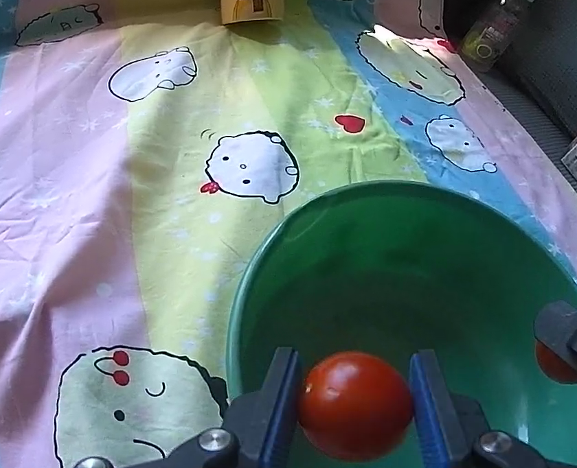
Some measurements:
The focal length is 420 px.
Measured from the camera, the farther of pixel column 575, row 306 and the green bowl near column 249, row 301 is pixel column 575, row 306.
